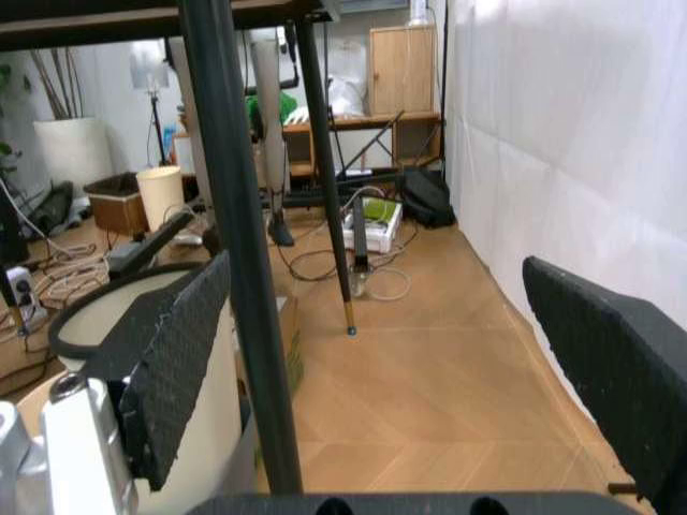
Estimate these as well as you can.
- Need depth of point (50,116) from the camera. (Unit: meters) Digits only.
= 2.703
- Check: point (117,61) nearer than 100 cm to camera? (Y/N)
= N
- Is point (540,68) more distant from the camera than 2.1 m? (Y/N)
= N
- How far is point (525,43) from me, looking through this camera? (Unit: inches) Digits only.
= 40.0
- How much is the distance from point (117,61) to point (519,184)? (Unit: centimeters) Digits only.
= 283.4
